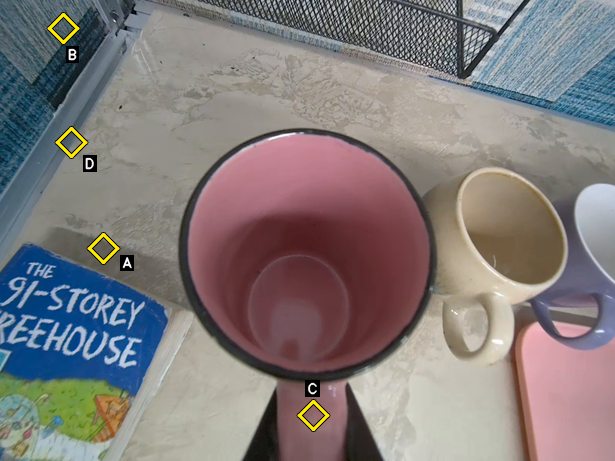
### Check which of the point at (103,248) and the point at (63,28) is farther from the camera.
The point at (63,28).

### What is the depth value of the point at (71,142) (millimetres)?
About 252 millimeters.

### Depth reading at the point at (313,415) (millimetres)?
About 69 millimeters.

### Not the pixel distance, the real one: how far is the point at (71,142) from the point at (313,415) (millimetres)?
About 320 millimeters.

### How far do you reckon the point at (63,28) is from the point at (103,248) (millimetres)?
About 270 millimeters.

